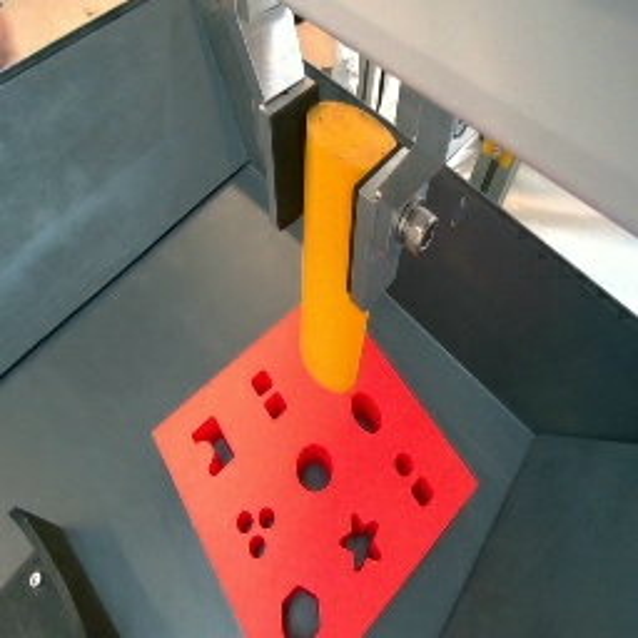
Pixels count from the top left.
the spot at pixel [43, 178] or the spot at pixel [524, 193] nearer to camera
the spot at pixel [43, 178]
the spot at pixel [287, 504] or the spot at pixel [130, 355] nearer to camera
the spot at pixel [287, 504]
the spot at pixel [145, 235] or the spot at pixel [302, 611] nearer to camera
the spot at pixel [302, 611]
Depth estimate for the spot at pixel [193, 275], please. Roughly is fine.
52cm
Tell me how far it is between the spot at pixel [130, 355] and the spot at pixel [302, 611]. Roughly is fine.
30cm
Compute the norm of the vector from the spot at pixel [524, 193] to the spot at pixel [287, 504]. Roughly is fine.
45cm
